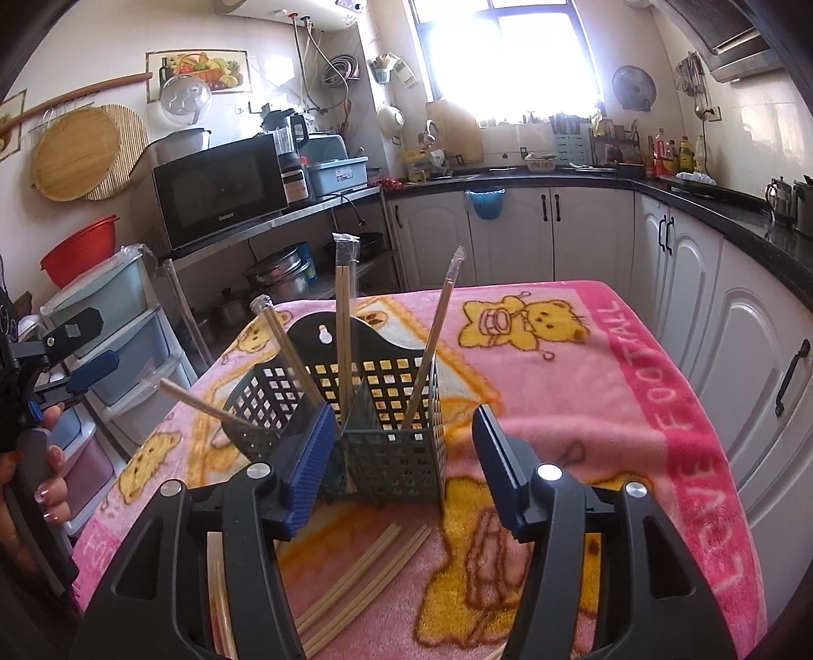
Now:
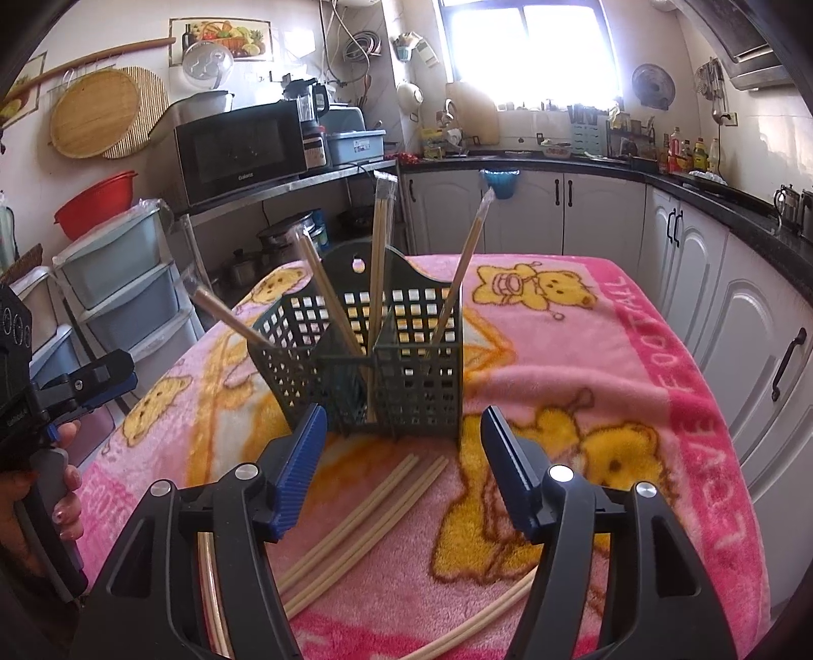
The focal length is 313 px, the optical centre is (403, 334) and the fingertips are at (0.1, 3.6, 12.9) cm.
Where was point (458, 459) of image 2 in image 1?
[441, 527]
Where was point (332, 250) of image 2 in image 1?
[299, 318]
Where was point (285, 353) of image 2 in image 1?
[261, 426]
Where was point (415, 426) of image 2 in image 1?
[397, 495]
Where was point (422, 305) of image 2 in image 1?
[395, 374]
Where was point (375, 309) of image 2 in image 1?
[345, 382]
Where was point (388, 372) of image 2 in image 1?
[362, 452]
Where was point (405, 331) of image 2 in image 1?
[380, 399]
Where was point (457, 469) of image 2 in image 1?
[440, 538]
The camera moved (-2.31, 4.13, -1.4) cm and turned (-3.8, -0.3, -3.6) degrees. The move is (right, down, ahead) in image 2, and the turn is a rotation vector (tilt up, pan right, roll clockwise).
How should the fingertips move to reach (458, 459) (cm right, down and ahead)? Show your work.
Match in image 1: (441, 527)
Lens distortion: too large to triangulate
Depth by eye ≈ 24.9 cm
Right of the camera ≈ 4.7 cm
Down from the camera ≈ 10.8 cm
From the fingertips = (right, down, depth) - fingertips = (4.7, 10.8, 24.9) - (0.1, 3.6, 12.9) = (4.6, 7.2, 12.0) cm
Would the fingertips close on that exact spot? no
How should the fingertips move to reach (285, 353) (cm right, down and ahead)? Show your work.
Match in image 1: (261, 426)
Lens distortion: too large to triangulate
Depth by eye ≈ 24.0 cm
Right of the camera ≈ -9.5 cm
Down from the camera ≈ 1.5 cm
From the fingertips = (right, down, depth) - fingertips = (-9.5, 1.5, 24.0) - (0.1, 3.6, 12.9) = (-9.6, -2.1, 11.1) cm
Would the fingertips close on that exact spot? no
